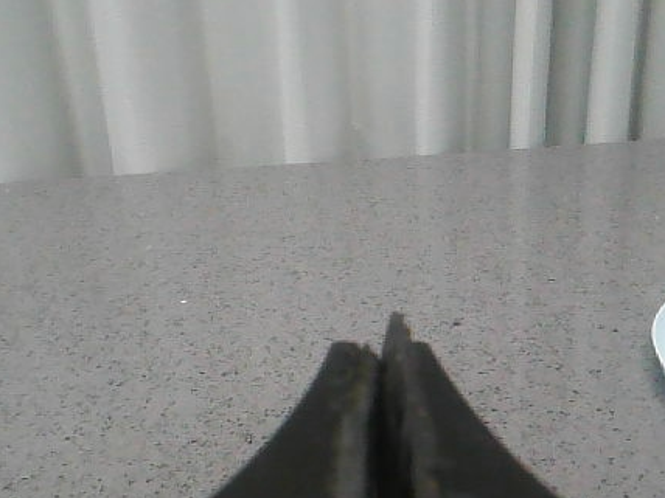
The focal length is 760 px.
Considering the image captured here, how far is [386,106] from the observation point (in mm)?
799

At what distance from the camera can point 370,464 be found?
8.7 cm

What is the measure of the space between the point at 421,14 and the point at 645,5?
24.0cm

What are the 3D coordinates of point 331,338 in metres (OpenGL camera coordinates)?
(0.000, -0.056, -0.481)

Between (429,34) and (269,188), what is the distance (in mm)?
219

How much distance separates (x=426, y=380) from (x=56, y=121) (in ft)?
2.487

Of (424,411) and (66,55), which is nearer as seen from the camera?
(424,411)

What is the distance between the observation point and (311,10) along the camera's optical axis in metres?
0.742

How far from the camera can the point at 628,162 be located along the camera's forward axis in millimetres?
738

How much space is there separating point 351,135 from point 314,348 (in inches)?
15.39

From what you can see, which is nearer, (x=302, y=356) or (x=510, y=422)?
(x=510, y=422)

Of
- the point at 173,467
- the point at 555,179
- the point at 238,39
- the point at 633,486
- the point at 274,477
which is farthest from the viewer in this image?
the point at 238,39

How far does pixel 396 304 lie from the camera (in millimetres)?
512

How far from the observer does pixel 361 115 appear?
81.0 cm

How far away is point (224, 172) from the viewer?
30.88 inches

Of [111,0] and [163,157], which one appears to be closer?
[111,0]

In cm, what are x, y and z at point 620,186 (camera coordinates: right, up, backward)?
(26.3, 5.7, -68.0)

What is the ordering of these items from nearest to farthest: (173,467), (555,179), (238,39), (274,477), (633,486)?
(274,477) < (633,486) < (173,467) < (555,179) < (238,39)

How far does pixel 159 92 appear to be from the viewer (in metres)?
0.767

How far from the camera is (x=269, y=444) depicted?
8.8cm

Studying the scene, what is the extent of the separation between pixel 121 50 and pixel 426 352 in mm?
692

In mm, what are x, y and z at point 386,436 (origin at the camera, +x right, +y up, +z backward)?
(7, -26, -106)

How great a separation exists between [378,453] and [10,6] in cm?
74.1
